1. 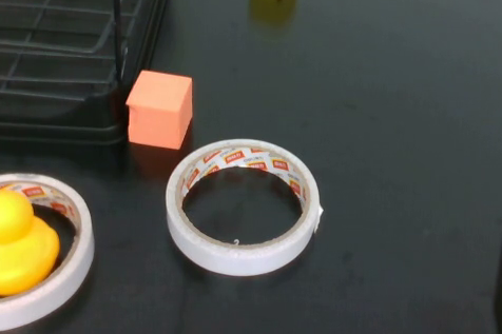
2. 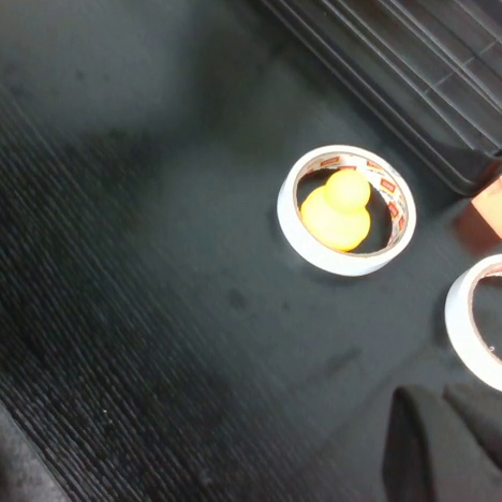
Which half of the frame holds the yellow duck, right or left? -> Right.
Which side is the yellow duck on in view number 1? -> Left.
